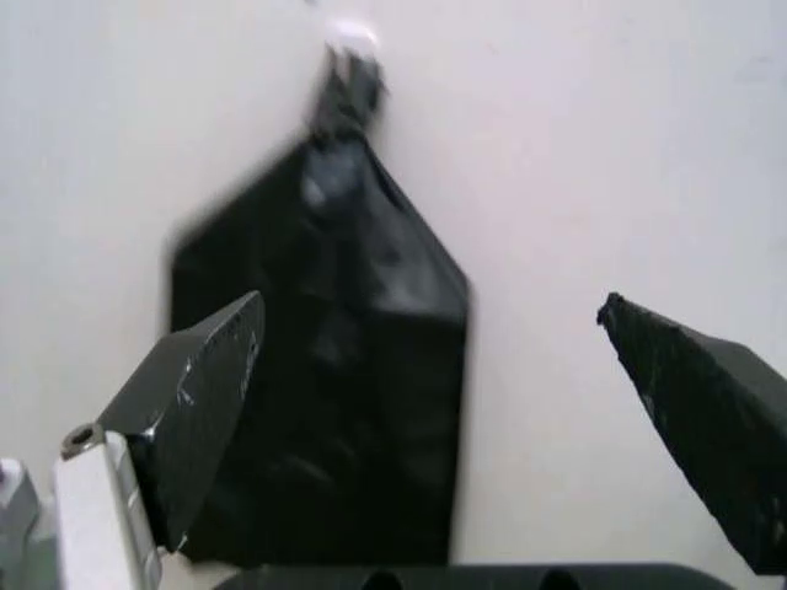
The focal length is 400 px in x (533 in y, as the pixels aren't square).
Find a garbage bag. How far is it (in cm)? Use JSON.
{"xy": [337, 472], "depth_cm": 38.6}
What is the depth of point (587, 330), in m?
0.423
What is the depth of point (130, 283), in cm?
46.6
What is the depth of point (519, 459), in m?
0.445
